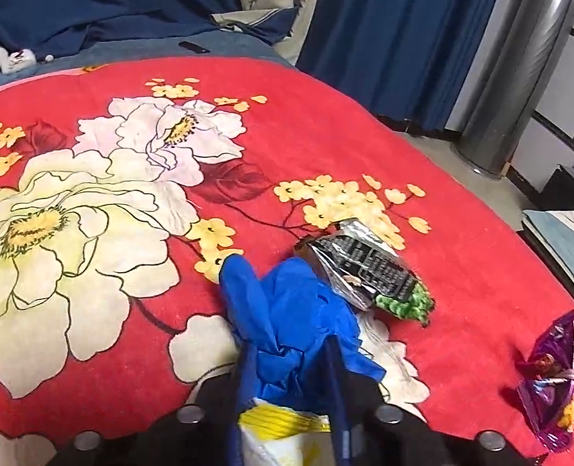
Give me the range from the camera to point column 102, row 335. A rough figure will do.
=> Approximately 4 inches
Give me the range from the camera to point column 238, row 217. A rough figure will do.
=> Approximately 8 inches
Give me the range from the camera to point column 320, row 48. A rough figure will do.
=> Approximately 60 inches
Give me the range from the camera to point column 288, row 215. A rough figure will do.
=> Approximately 8 inches
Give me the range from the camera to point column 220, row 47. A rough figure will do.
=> Approximately 37 inches
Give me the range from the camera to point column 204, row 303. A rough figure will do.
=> Approximately 6 inches
